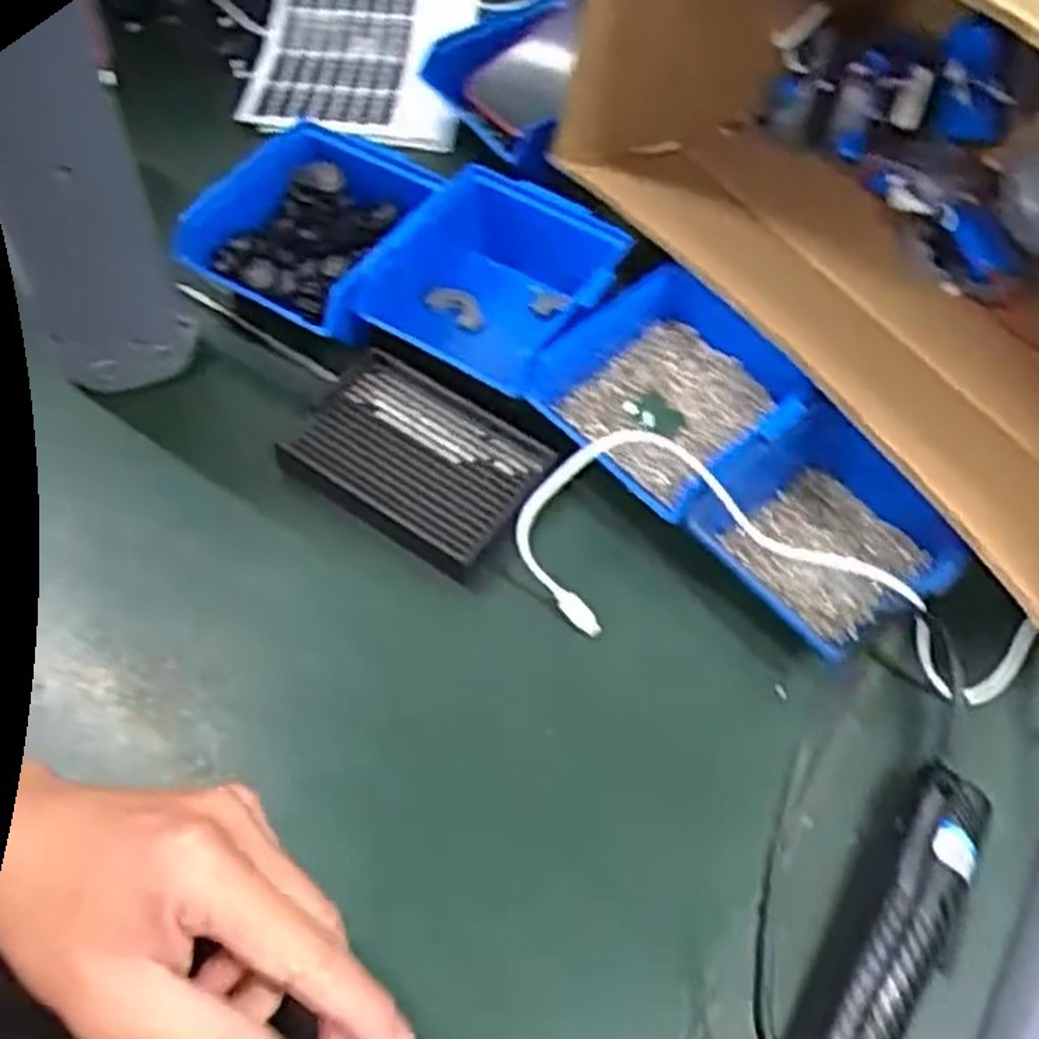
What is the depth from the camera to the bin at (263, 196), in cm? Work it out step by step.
Opposite edges: (177, 219), (354, 321)
Real size parallel to the image plane ≈ 12.9 cm
Size in pixels = √((354 − 177)² + (321 − 219)²) = 204 px
Focal length ≈ 1000 px
Distance from the camera = focal length × real size ÷ size in pixels = 1000 × 12.9 ÷ 204 = 63.2 cm
